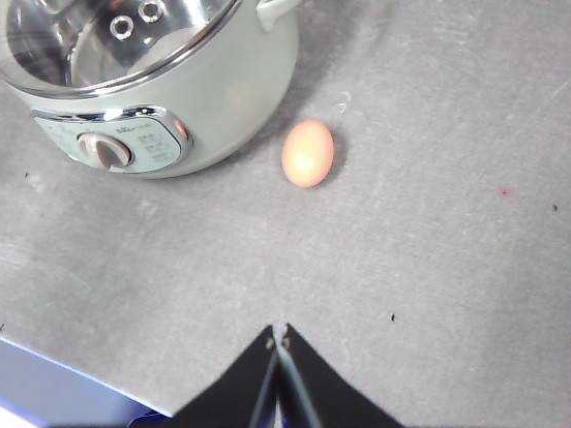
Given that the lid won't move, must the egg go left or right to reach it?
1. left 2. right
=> 1
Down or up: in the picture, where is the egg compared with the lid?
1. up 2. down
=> 2
